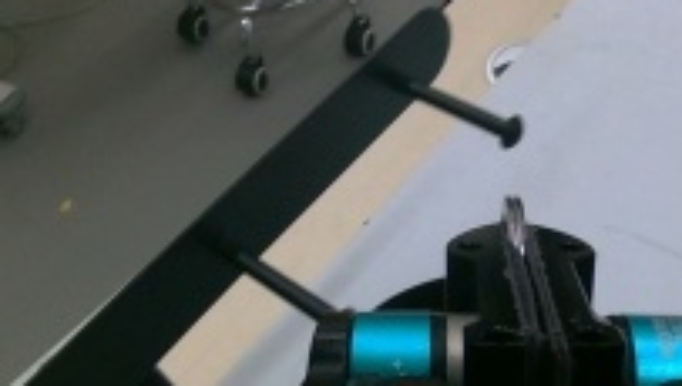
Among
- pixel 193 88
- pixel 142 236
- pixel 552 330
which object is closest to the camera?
pixel 552 330

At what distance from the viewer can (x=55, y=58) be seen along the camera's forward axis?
161.4 cm

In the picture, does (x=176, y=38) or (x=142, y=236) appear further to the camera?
(x=176, y=38)

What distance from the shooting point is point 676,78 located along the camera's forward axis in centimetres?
43.1

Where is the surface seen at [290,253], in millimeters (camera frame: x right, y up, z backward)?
(-26, -34, -405)

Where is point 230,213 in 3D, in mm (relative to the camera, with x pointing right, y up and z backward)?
(-25, -5, -177)

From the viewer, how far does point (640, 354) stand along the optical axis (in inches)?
3.12

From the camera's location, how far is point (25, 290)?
1.26m

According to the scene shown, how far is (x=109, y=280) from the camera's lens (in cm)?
124.6

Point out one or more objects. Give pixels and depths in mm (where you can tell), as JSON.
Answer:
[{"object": "thin metal ring", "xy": [512, 213]}, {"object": "black rack", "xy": [287, 166], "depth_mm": 186}]

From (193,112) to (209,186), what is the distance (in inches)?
7.51

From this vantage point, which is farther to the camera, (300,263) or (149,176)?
(149,176)

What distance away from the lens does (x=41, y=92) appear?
5.105 ft

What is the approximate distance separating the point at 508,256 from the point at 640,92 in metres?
0.37

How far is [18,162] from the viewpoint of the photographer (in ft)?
4.73

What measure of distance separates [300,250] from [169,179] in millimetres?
992

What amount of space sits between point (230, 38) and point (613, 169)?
1260 mm

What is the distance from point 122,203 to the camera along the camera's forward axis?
134.0cm
